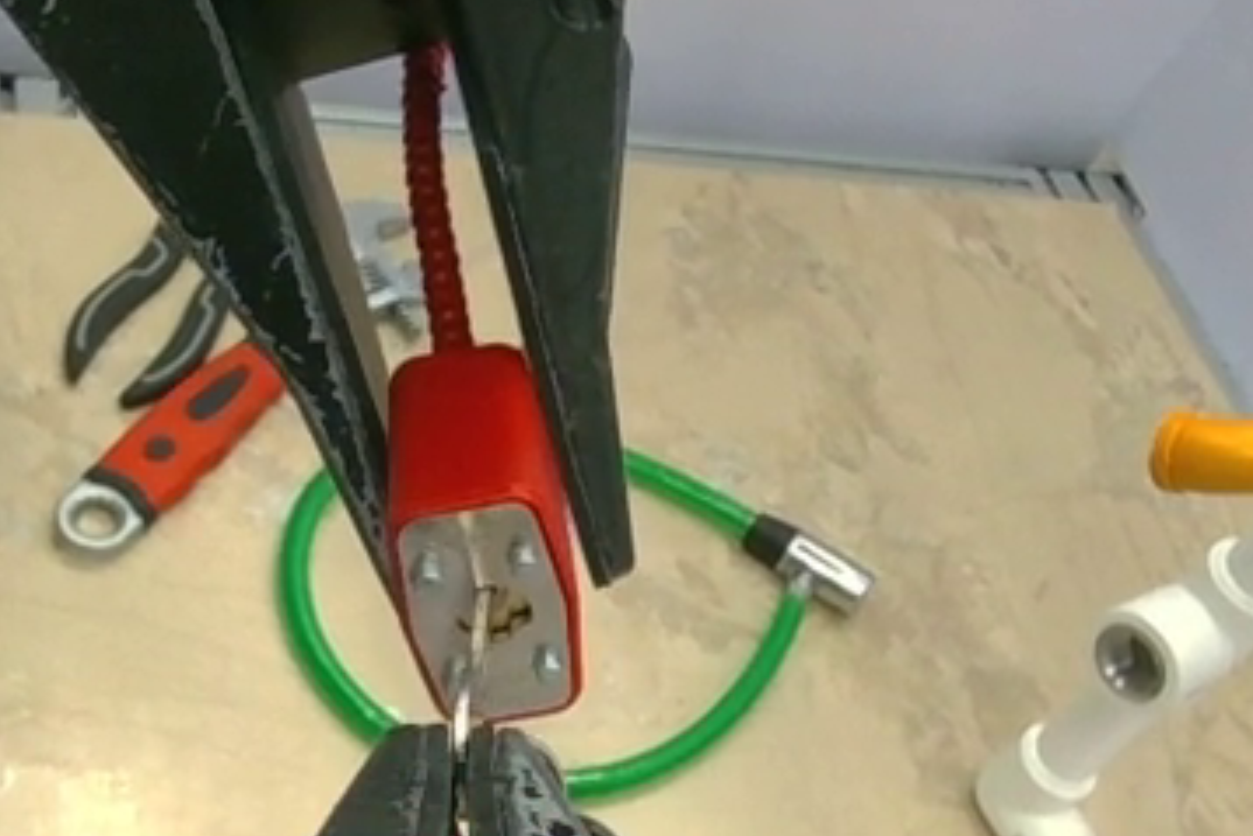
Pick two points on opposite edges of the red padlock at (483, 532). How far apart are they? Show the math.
Real size ≈ 1.9 cm
Endpoints: (391, 546), (567, 520)
Apparent size = √((567 − 391)² + (546 − 520)²) = 178 px
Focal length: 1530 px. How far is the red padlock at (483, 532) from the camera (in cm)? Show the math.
Depth = focal length × real size / apparent size = 1530 × 1.9 / 178 = 16.3 cm
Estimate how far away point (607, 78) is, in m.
0.158
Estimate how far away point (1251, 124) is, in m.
0.888
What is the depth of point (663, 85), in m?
0.889
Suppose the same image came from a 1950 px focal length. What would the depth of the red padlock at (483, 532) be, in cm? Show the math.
Depth = focal length × real size / apparent size = 1950 × 1.9 / 178 = 20.8 cm
